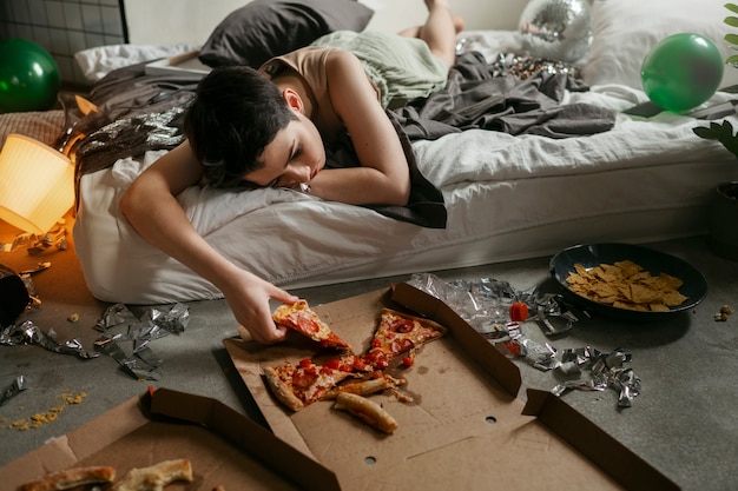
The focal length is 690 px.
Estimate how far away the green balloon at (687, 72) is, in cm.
202.1
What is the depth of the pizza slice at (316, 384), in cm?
133.1
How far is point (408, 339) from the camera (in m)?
1.461
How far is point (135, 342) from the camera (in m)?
1.550
